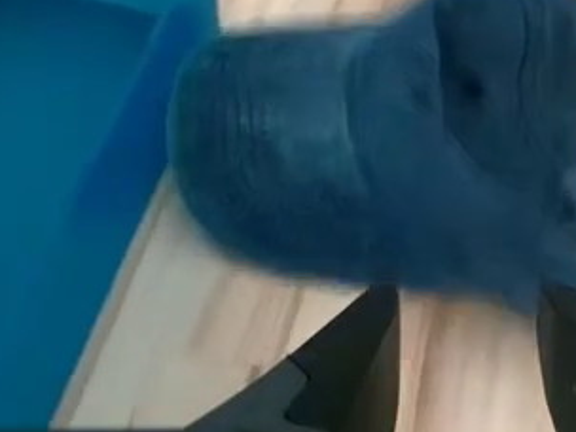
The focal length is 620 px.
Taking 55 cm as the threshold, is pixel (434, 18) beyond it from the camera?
no

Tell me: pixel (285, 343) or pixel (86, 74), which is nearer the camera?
pixel (285, 343)

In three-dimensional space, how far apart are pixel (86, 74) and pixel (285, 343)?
approx. 16.8 cm

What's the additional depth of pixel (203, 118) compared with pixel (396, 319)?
approx. 16.2 cm

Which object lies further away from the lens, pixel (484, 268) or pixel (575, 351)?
pixel (484, 268)

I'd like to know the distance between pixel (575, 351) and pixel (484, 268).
approx. 15.7 cm

